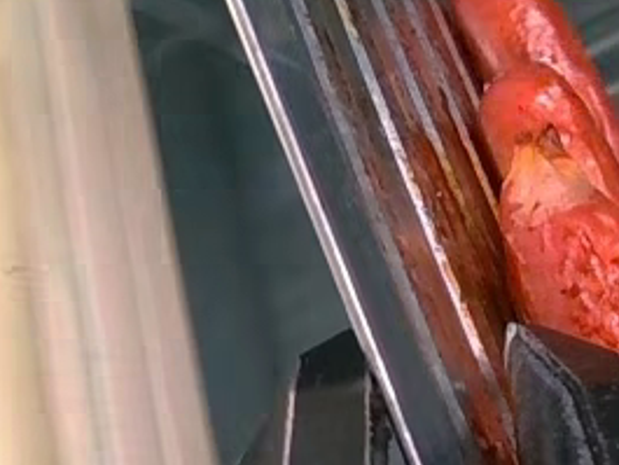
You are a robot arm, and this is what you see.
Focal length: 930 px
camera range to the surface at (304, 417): 76mm
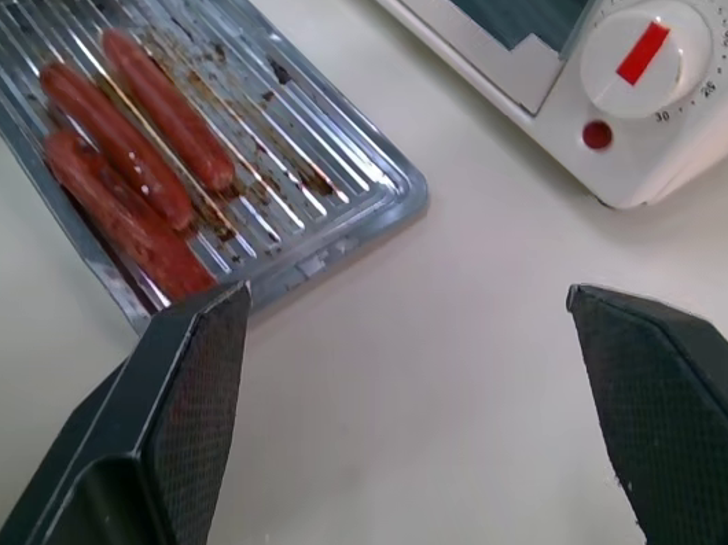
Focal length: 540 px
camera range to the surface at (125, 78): 245mm
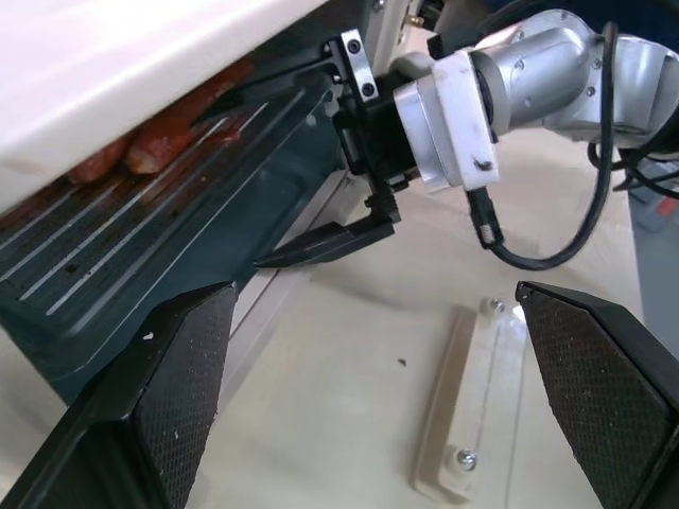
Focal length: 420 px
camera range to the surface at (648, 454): 61mm
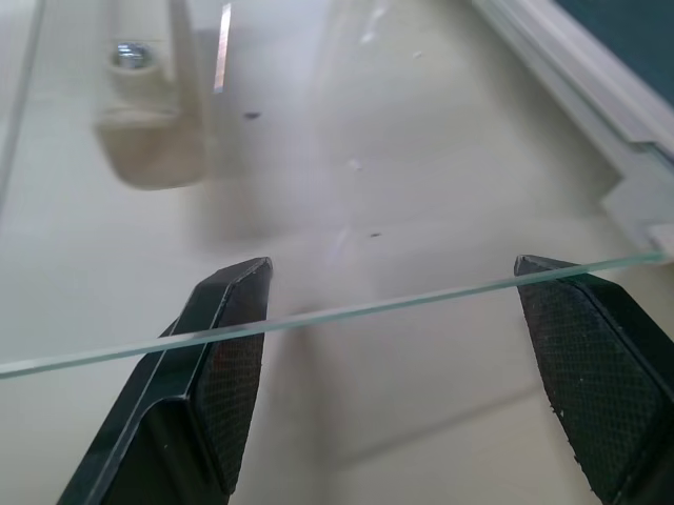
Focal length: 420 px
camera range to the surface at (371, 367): 108mm
